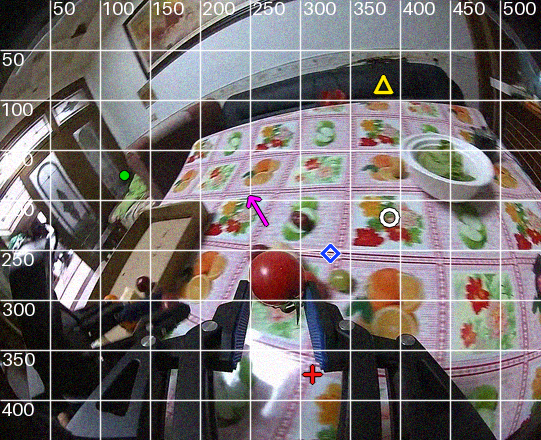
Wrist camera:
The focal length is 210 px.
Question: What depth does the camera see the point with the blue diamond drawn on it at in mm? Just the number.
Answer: 243

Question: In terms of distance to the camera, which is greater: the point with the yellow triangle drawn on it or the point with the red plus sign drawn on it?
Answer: point with the yellow triangle drawn on it

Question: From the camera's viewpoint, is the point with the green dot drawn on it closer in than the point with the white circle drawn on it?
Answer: No

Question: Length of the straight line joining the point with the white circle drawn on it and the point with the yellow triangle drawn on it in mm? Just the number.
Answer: 1278

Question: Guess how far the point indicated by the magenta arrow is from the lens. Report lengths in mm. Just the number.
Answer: 375

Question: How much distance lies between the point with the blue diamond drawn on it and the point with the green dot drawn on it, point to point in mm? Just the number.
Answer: 3596

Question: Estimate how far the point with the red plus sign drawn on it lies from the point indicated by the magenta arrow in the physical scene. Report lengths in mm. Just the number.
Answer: 303

